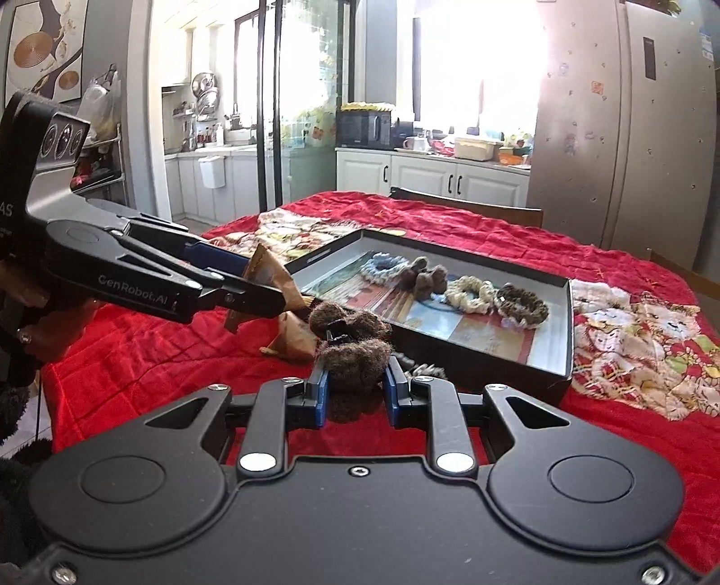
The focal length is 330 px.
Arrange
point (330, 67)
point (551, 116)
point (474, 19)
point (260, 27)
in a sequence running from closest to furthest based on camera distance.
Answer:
point (551, 116), point (260, 27), point (474, 19), point (330, 67)

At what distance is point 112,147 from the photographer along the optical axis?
1.253 m

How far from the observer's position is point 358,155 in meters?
2.189

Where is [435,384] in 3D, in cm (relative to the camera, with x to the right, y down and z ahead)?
(2.3, 3.0, 9.4)

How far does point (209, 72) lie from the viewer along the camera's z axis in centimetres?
313.7

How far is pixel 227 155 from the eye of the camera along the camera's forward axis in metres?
2.715

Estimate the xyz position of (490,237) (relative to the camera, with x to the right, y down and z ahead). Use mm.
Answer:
(252, -87, 600)

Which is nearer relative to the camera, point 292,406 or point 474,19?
point 292,406

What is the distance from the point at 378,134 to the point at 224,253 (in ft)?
6.853

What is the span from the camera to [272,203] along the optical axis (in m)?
2.146

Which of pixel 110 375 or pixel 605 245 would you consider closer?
pixel 110 375

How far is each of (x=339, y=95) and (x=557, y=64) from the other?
1700mm

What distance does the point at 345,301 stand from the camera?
15.19 inches

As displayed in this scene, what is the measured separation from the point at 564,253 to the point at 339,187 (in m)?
2.010

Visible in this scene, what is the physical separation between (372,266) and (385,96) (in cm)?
233.4

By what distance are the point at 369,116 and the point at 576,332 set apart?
6.893 feet

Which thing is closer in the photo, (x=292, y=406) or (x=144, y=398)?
(x=292, y=406)

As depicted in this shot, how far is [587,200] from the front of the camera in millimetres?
1184

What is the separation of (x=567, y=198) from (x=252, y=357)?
4.796ft

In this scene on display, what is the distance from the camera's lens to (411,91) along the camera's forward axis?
225.5 cm

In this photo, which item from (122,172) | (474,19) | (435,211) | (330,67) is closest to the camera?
(435,211)

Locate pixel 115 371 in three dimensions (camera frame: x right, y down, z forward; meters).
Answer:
(-0.241, 0.088, 0.261)

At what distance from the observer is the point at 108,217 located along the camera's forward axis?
0.544ft
